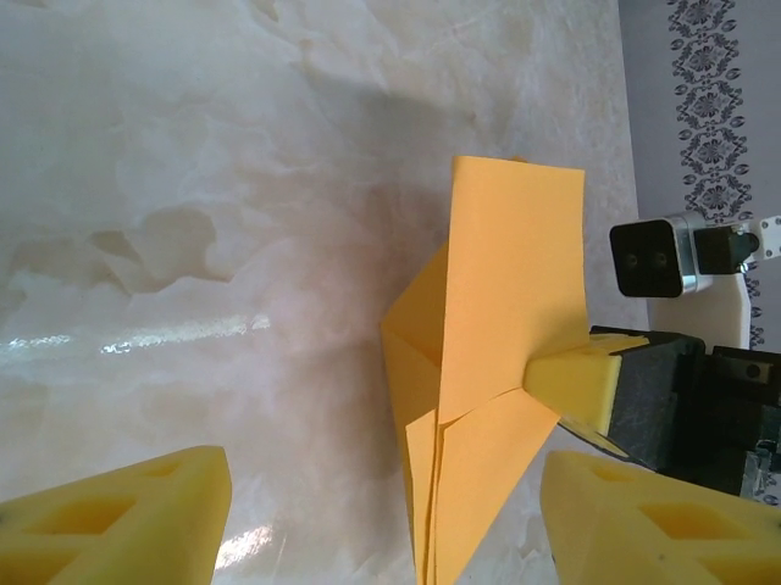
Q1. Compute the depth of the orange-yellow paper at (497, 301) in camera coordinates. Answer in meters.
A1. About 0.188 m

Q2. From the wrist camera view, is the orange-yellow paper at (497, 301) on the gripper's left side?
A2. No

